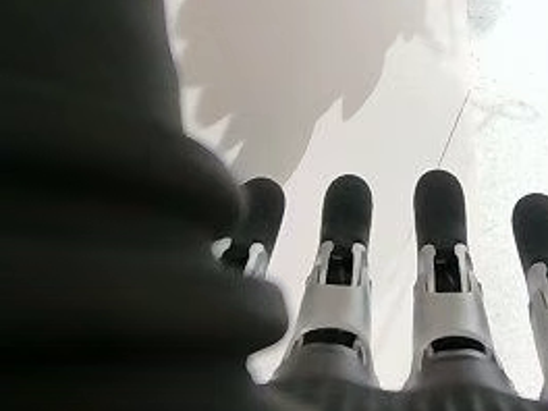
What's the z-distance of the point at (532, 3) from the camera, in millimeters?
544 mm
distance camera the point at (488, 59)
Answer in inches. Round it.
23 in
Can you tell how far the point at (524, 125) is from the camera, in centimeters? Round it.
60 cm
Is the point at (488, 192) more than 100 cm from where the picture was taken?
nope
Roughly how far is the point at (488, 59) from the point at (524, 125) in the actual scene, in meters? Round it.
0.07 m
